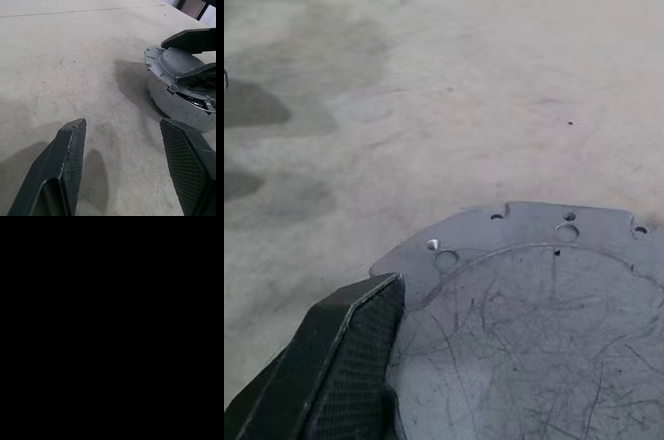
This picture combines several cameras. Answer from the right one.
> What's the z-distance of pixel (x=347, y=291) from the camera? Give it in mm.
94
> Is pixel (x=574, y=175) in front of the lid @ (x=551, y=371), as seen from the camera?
no
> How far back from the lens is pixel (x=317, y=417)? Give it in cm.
6.3
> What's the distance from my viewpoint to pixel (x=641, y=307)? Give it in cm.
9.6
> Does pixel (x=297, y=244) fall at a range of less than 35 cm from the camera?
yes
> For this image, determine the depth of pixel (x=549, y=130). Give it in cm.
18.5
